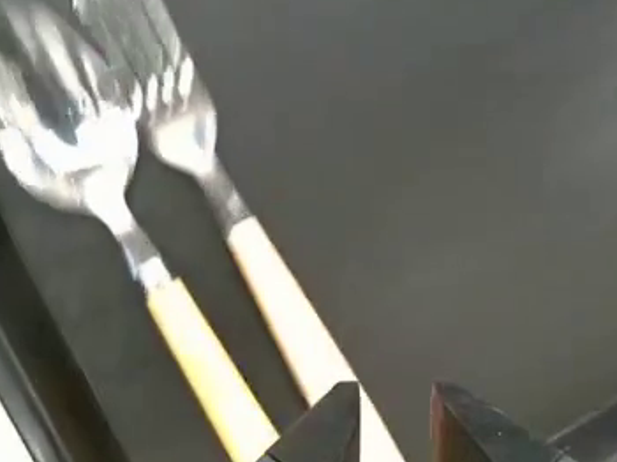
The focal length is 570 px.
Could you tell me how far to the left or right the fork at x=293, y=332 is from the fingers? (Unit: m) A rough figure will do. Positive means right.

-0.03

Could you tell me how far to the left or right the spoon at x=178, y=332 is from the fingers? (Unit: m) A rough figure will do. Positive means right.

-0.07

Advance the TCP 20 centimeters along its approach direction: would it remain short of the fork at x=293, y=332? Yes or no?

No.

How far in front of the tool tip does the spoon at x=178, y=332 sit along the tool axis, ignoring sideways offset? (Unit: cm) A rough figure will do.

9

